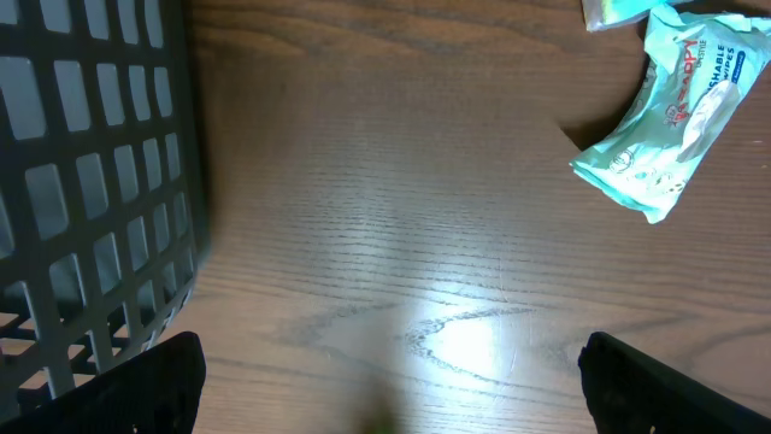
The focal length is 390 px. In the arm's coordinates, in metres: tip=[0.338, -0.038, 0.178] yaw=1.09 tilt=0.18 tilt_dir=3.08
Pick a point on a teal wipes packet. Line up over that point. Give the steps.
Teal wipes packet: pixel (707, 50)
Spot straight below the gripper: (407, 188)
Gap right in the picture ≈ 0.153 m
Gap up in the picture ≈ 0.085 m
Picture right, in the arm's axes = (cos(yaw), sin(yaw)) = (cos(1.09), sin(1.09)) = (0.462, 0.887)
Picture up, in the arm's axes = (-sin(yaw), cos(yaw)) = (-0.887, 0.462)
Move = gap right × picture right + gap up × picture up = 0.153 × (0.462, 0.887) + 0.085 × (-0.887, 0.462) = (-0.005, 0.175) m
New position = tip + move = (0.338, -0.038) + (-0.005, 0.175) = (0.333, 0.137) m
Length of the move = √((-0.005)² + 0.175²) = 0.175 m
Lined up to begin with (within 0.02 m)? 0.175 ≥ 0.02, so no
